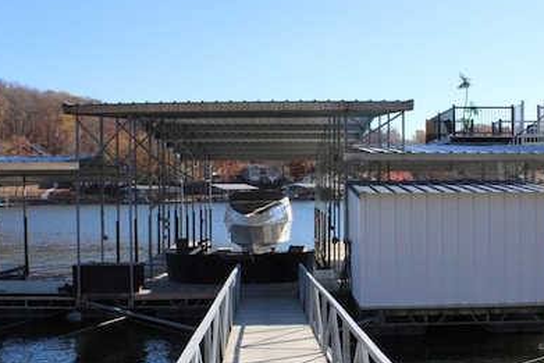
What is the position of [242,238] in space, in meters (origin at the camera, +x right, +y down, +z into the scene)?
(-0.90, 1.77, 20.41)

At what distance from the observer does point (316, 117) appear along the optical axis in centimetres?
1619

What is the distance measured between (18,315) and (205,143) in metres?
8.64

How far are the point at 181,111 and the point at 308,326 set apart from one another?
583cm

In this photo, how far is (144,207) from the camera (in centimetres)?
6977

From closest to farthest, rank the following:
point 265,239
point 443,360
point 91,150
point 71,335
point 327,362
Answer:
point 327,362
point 443,360
point 71,335
point 265,239
point 91,150

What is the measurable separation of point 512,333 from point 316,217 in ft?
37.7

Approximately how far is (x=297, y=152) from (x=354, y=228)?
11242 mm

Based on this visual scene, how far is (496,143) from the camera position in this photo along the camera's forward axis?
24.0 m

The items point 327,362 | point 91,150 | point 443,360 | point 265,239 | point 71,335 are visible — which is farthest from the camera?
point 91,150

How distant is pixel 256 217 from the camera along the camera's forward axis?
20.1 metres

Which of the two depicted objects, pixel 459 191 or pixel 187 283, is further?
pixel 187 283

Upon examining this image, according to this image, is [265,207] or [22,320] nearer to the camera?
[22,320]

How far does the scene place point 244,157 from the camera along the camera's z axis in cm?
2545

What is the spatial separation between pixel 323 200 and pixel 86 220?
44524 millimetres

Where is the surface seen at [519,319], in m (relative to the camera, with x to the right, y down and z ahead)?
(5.19, 2.88, 13.51)

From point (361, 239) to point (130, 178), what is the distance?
238 inches

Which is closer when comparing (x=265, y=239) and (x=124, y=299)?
(x=124, y=299)

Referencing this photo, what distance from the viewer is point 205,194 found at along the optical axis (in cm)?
2734

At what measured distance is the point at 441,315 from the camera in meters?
12.9

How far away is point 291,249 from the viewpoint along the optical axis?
56.9 feet

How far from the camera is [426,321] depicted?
43.0 feet

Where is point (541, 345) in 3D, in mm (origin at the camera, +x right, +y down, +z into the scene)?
(5447, 3310, 12981)
